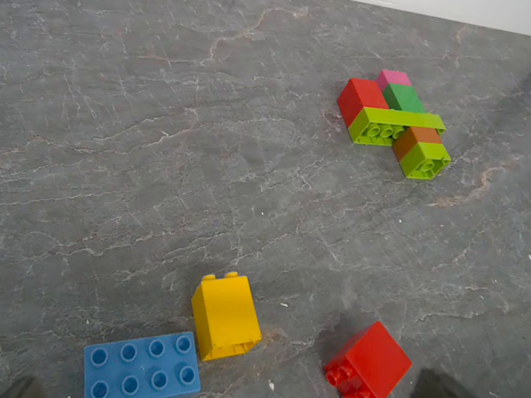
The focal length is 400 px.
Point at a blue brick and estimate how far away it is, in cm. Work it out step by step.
Pixel: (140, 372)
Opposite edges: (84, 380), (197, 364)
Apparent size = √((197 - 84)² + (380 - 364)²) = 114 px
Real size ≈ 6.3 cm
Depth = focal length × real size / apparent size = 400 × 6.3 / 114 = 22.1 cm
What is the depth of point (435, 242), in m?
0.371
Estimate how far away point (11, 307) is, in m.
0.245
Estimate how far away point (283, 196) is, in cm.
35.0
